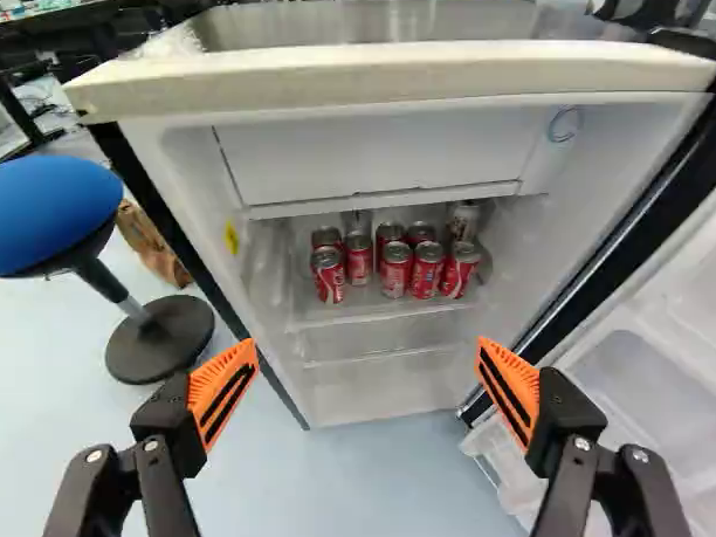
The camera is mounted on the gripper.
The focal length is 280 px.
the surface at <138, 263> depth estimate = 1191 mm
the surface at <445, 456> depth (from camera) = 678 mm
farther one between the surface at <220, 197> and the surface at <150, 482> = The surface at <220, 197>
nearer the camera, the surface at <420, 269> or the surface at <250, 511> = The surface at <420, 269>
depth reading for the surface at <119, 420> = 758 mm
